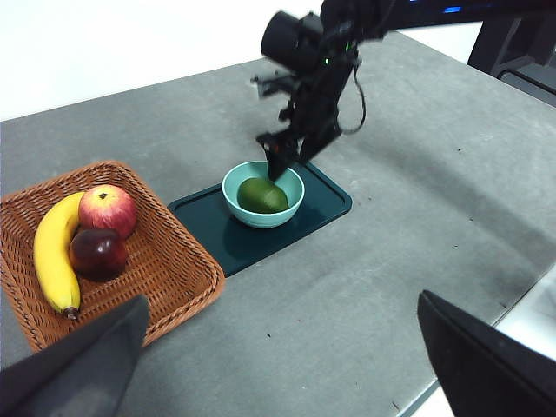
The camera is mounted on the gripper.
How far is the wicker basket at pixel (170, 269) laterally from where the fingertips are?
(1) left 14.9 cm
(2) right 14.9 cm
=> (1) left 14.9 cm
What's the forward offset of the wicker basket at pixel (170, 269) from the fingertips along the tool axis?
(1) 75.2 cm
(2) 162.5 cm
(3) 351.1 cm
(4) 34.8 cm
=> (4) 34.8 cm
